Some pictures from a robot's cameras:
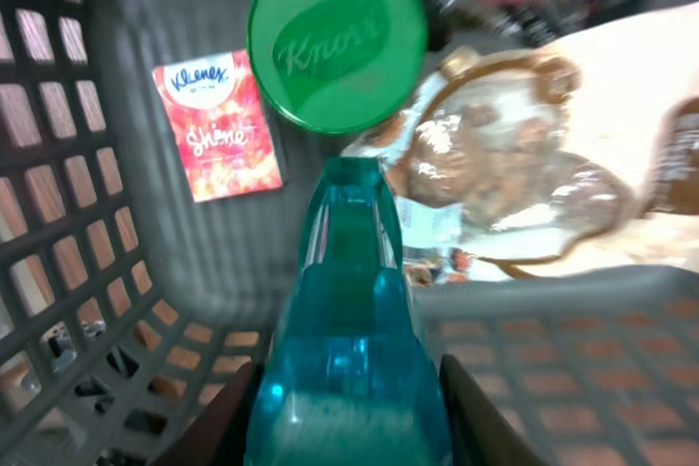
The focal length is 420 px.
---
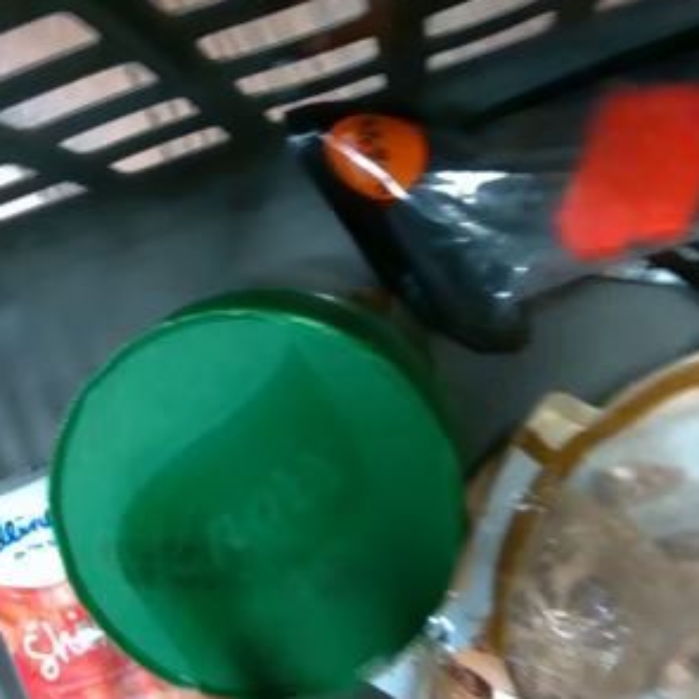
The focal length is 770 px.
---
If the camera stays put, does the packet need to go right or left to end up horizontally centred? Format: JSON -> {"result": "left"}
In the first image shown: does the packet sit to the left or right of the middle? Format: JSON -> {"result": "left"}
